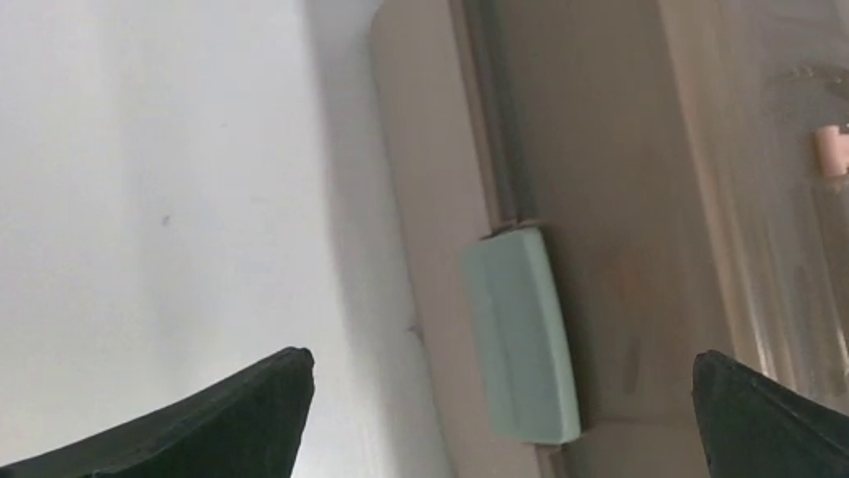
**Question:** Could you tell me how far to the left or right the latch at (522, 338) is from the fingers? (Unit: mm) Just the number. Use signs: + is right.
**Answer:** +7

